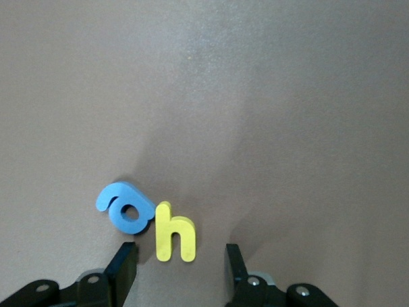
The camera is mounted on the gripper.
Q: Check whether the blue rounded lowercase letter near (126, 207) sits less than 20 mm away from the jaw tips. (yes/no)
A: no
